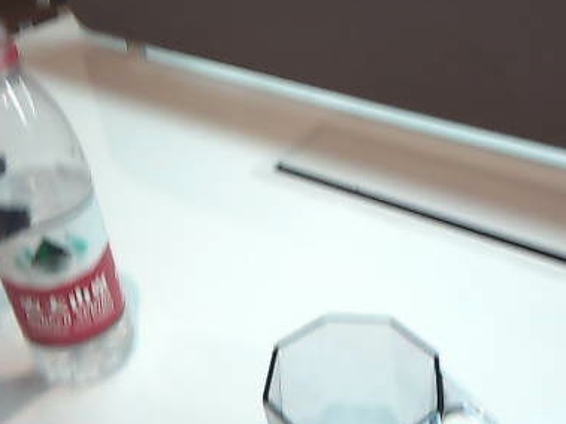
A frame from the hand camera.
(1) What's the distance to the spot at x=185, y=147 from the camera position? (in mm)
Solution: Around 691 mm.
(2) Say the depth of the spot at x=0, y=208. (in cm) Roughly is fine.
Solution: Around 35 cm.
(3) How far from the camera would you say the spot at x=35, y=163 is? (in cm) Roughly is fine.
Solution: Around 37 cm.
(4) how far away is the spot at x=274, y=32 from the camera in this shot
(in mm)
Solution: Around 728 mm.
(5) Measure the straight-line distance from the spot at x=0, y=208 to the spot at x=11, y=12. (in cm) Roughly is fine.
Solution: Around 271 cm.
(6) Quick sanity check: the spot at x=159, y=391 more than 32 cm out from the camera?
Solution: Yes.
